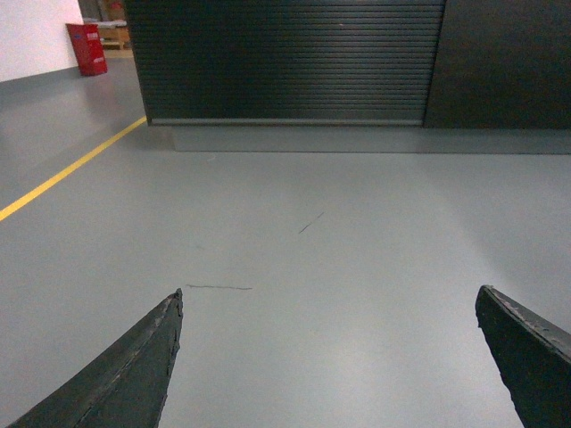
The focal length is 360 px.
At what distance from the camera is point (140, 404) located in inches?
3.08

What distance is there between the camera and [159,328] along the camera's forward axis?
0.08m

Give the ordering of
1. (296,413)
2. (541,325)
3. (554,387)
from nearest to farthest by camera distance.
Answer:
(554,387) → (541,325) → (296,413)

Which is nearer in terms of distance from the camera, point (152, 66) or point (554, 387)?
point (554, 387)

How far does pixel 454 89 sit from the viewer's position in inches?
61.32

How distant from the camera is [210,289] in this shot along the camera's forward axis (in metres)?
0.95

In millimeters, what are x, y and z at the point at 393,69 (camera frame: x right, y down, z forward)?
(431, -652, 1539)

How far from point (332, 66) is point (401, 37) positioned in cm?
30.3

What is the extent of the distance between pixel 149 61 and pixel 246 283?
1.17 meters

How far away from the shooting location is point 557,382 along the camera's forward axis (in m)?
0.07

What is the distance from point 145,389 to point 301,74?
1633 millimetres

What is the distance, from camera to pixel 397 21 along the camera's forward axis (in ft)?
4.76

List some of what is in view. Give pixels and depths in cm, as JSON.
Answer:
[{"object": "checkout", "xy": [285, 58], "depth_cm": 153.4}]

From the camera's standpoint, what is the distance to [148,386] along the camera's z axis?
8.1 cm

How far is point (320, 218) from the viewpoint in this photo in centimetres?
125.8

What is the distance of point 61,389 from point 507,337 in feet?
0.31

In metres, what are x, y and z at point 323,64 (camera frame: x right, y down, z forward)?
(0.130, -0.675, 1.541)

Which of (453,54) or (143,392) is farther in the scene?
(453,54)
